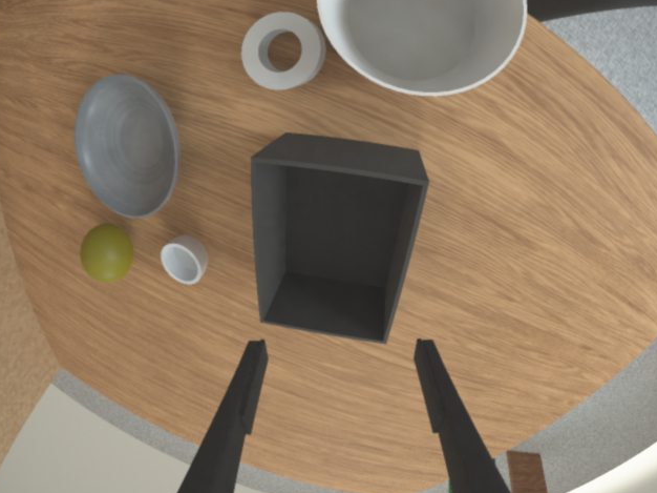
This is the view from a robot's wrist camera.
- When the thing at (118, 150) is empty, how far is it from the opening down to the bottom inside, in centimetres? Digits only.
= 3.2
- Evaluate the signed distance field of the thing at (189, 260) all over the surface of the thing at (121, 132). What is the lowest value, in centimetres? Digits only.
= 3.9
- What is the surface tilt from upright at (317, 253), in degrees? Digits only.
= 90
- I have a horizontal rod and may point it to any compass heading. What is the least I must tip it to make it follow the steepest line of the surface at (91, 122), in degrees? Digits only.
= 43
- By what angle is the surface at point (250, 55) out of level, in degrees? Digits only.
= 0
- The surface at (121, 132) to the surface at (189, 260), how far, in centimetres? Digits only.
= 15.3
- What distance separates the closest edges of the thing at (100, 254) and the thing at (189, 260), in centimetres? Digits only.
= 4.2
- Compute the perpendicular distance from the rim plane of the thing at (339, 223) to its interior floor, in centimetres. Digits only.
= 6.9
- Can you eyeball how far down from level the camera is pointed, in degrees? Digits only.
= 57
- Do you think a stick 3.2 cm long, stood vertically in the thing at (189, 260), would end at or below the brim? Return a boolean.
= false
